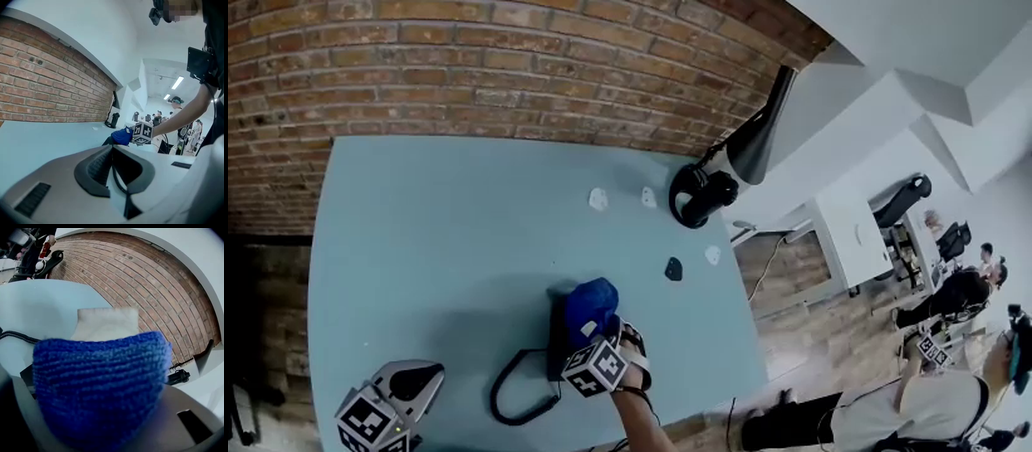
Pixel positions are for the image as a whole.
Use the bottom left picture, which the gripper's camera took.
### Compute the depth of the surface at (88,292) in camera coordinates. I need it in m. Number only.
0.454

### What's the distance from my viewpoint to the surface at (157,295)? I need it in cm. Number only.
36.8

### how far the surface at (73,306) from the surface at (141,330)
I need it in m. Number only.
0.516

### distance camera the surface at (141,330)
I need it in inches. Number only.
20.8

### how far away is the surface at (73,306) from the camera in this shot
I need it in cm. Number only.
27.8

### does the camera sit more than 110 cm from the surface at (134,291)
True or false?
false

